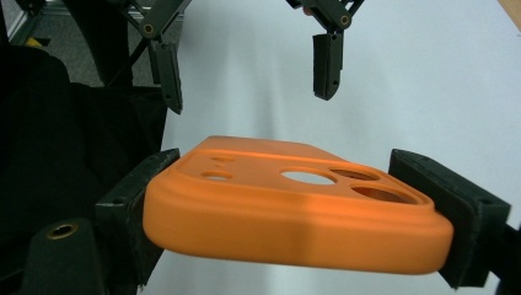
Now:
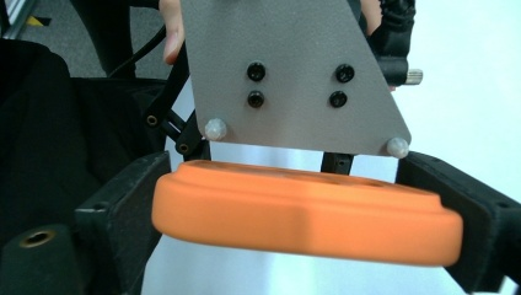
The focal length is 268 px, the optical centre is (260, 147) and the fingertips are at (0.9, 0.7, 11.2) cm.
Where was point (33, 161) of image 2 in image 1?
[32, 155]
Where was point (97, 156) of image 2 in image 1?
[95, 152]
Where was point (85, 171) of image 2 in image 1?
[83, 165]
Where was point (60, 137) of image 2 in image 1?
[59, 133]
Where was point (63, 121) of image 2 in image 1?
[62, 119]
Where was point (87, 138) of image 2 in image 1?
[86, 136]
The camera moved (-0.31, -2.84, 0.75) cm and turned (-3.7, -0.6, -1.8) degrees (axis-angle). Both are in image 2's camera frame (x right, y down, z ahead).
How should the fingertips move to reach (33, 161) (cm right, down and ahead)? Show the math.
Same point in image 1: (32, 155)
Lens distortion: small
Corrected for the turn = (32, 155) rotated by (3.7, 0.6, 1.8) degrees = (37, 131)
Shift in y = 131 - 161 = -30 px
Pixels from centre = 131 - 147 = -16 px
Depth = (focal length · move down - pixels from centre · move ahead) / shift = (268 · (-2.84) - (-16) · 0.75) / (-30) = (-761.12 - (-12)) / (-30) = -749.12 / (-30) = 25.0 cm
Right of the camera ≈ -21.4 cm
Down from the camera ≈ 1.4 cm
From the fingertips = (right, down, depth) - fingertips = (-21.4, 1.4, 25.0) - (0.9, 0.7, 11.2) = (-22.3, 0.7, 13.8) cm
Would closing now pinch that exact spot? no
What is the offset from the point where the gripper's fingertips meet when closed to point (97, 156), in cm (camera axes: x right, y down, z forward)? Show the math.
Same point in image 1: (95, 152)
Lens distortion: small
Corrected for the turn = (95, 152) rotated by (3.7, 0.6, 1.8) degrees = (99, 130)
Shift in y = 130 - 156 = -26 px
Pixels from centre = 130 - 147 = -17 px
Depth = (focal length · move down - pixels from centre · move ahead) / shift = (268 · (-2.84) - (-17) · 0.75) / (-26) = (-761.12 - (-12.75)) / (-26) = -748.37 / (-26) = 28.8 cm
Right of the camera = (x - centre x) · depth / focal length = (97 - 260) · 28.8 / 268 = -17.5 cm
Down from the camera = (y - centre y) · depth / focal length = (156 - 147) · 28.8 / 268 = 1.0 cm
From the fingertips = (right, down, depth) - fingertips = (-17.5, 1.0, 28.8) - (0.9, 0.7, 11.2) = (-18.4, 0.3, 17.6) cm
Would closing now pinch that exact spot? no
